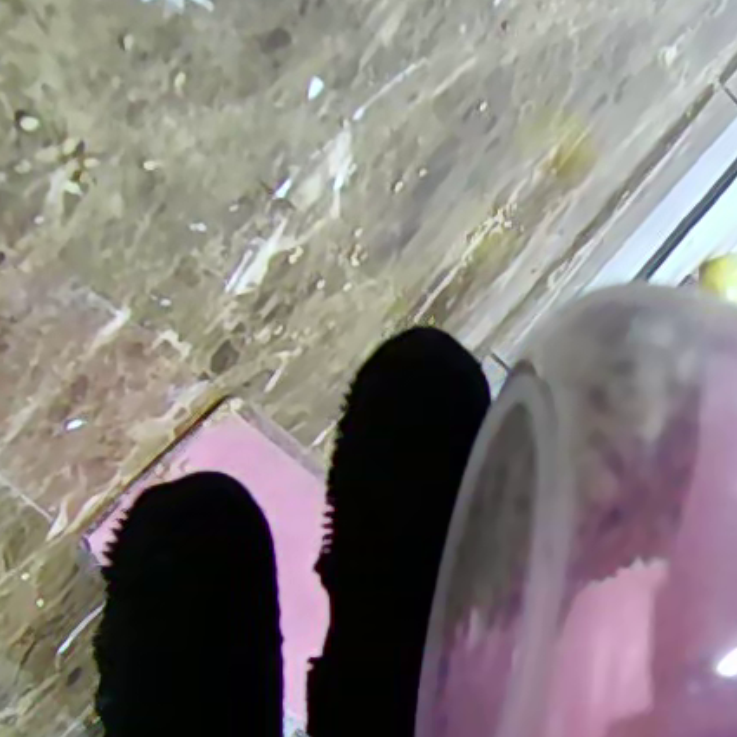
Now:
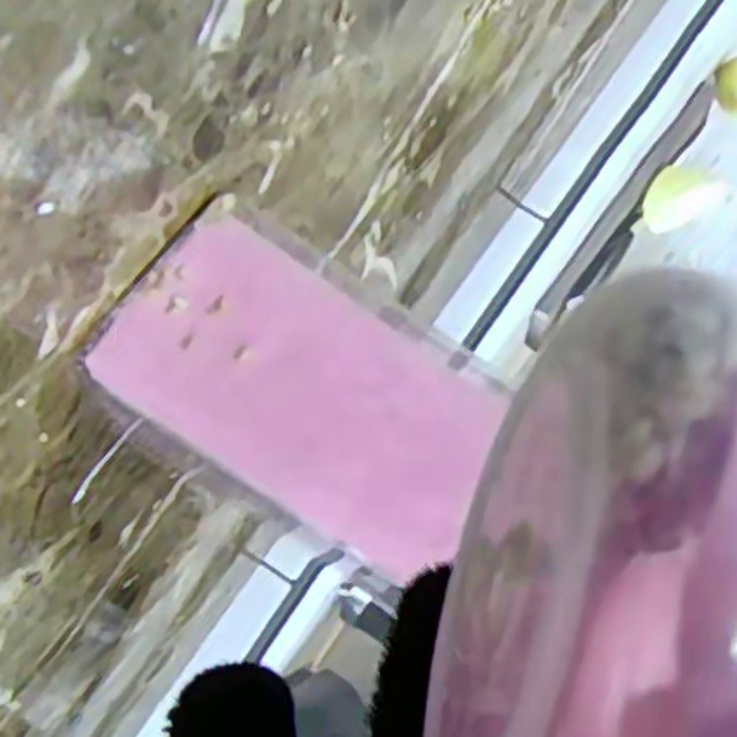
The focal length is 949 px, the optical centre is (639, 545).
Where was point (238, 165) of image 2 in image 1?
[249, 373]
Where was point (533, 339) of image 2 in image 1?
hidden
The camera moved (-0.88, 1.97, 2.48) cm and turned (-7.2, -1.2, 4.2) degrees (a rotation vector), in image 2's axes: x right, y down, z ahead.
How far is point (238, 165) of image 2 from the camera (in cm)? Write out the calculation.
Match in image 1: (249, 373)
Lens distortion: small
Without the rotation = (249, 373) rotated by (7.2, 1.2, -4.2) degrees = (245, 278)
Disparity in y = 278 - 165 = 113 px
Pixels from centre = 278 - 545 = -267 px
Depth = (focal length * move down - pixels from centre * move ahead) / disparity = (949 * 1.97 - (-267) * 2.48) / 113 = (1869.53 - (-662.16)) / 113 = 2531.69 / 113 = 22.4 cm
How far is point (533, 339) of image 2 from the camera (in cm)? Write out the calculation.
Match in image 1: hidden, so can't triangulate
Estimated depth ~ 51.3 cm
